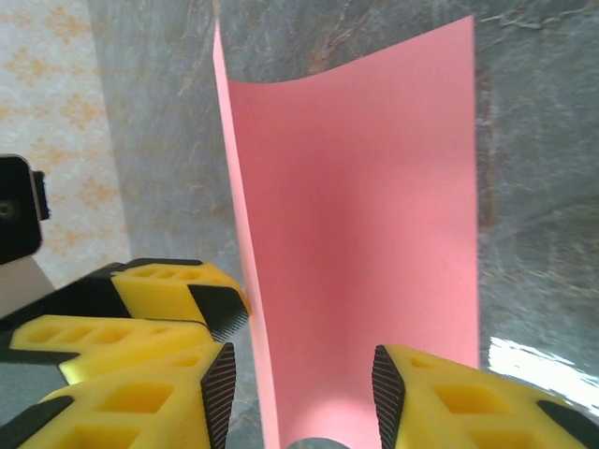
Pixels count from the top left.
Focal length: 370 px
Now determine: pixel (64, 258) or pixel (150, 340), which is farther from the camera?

Pixel (64, 258).

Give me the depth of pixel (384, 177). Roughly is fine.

14 centimetres.

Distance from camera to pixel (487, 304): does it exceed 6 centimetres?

Yes.

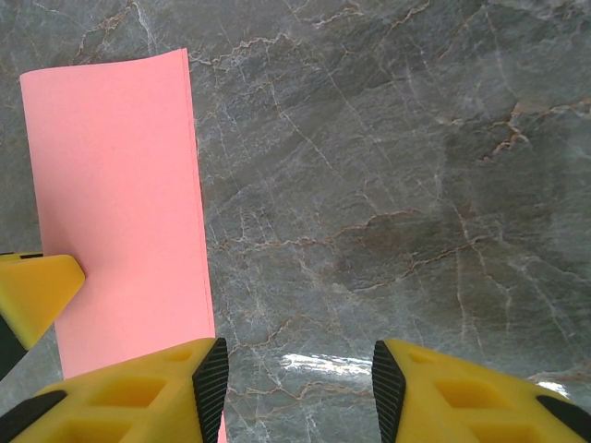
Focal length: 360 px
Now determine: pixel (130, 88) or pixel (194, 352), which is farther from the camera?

Pixel (130, 88).

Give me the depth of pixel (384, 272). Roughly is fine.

11 centimetres.

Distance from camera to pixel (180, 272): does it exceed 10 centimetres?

Yes.

